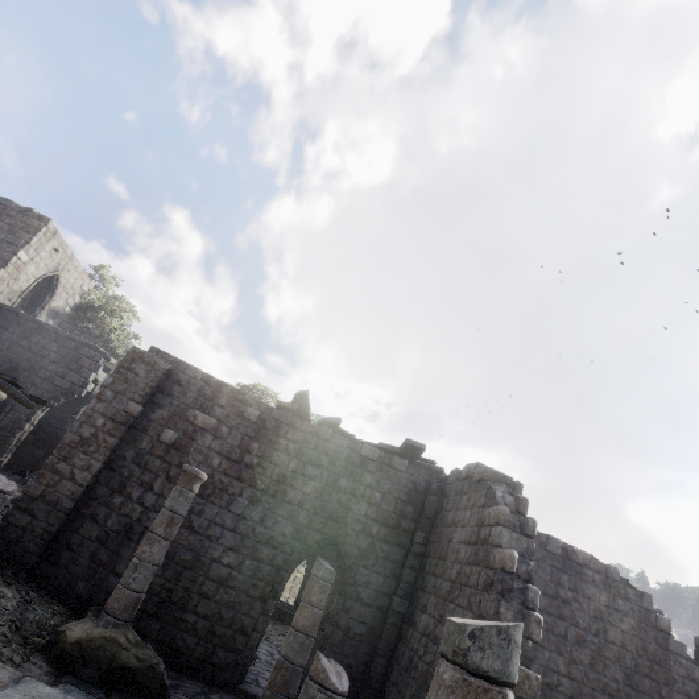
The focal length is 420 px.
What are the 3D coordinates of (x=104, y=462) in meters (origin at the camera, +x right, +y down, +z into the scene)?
(-6.73, 3.14, 11.35)

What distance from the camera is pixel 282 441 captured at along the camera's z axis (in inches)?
504

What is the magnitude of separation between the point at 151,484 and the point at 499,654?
11089 mm

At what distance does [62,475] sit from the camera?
35.8 feet

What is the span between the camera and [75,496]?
10.8m

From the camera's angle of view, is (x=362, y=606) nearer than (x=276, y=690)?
No

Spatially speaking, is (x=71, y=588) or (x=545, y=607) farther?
(x=545, y=607)

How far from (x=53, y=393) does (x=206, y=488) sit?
11.2 meters

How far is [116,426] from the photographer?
11604 mm

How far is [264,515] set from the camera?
11.9 m

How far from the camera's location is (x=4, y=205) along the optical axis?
2016 cm

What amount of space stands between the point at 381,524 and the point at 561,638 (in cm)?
585

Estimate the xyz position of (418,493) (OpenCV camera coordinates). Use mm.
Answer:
(2101, 4455, 12958)

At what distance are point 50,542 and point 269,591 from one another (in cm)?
574

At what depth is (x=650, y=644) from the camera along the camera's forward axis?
40.8 ft

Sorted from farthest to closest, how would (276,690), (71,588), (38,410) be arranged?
(38,410) > (71,588) > (276,690)

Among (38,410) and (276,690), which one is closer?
(276,690)

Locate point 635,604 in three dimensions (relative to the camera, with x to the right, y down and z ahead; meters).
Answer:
(8.49, 7.65, 12.86)

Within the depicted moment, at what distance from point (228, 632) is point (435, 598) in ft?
17.4

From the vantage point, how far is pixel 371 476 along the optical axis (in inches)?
507

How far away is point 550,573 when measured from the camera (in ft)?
41.8

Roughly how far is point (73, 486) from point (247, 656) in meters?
6.25

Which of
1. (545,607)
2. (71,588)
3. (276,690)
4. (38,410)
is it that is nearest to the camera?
(276,690)
